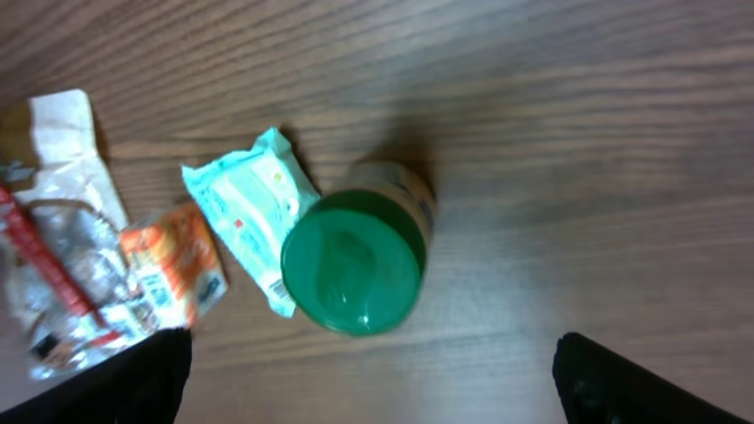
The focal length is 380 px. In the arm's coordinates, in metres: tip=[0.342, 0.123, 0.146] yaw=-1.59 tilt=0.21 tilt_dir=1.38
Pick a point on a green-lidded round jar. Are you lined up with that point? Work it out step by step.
Green-lidded round jar: pixel (357, 242)
Spot straight below the gripper: (411, 221)
Gap right in the picture ~ -0.022 m
Gap up in the picture ~ -0.006 m
Picture right, in the arm's axes = (cos(yaw), sin(yaw)) = (cos(-1.59), sin(-1.59)) = (-0.019, -1.000)
Picture up, in the arm's axes = (-sin(yaw), cos(yaw)) = (1.000, -0.019)
Move = gap right * picture right + gap up * picture up = -0.022 * (-0.019, -1.000) + (-0.006) * (1.000, -0.019) = (-0.006, 0.022) m
Goal = tip + move = (0.342, 0.123) + (-0.006, 0.022) = (0.336, 0.145) m
Distance to move = sqrt((-0.006)**2 + 0.022**2) = 0.023 m
Lined up (within 0.02 m)? 0.023 >= 0.02, so no
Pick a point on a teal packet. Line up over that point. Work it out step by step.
Teal packet: pixel (252, 192)
Spot straight below the gripper: (411, 221)
Gap right in the picture ~ -0.101 m
Gap up in the picture ~ -0.010 m (as if seen from straight overhead; perspective puts the point's pixel above the landing spot)
Picture right, in the arm's axes = (cos(yaw), sin(yaw)) = (cos(-1.59), sin(-1.59)) = (-0.019, -1.000)
Picture up, in the arm's axes = (-sin(yaw), cos(yaw)) = (1.000, -0.019)
Move = gap right * picture right + gap up * picture up = -0.101 * (-0.019, -1.000) + (-0.010) * (1.000, -0.019) = (-0.008, 0.101) m
Goal = tip + move = (0.342, 0.123) + (-0.008, 0.101) = (0.334, 0.224) m
Distance to move = sqrt((-0.008)**2 + 0.101**2) = 0.101 m
Lined up before the move (within 0.02 m)? 0.101 >= 0.02, so no
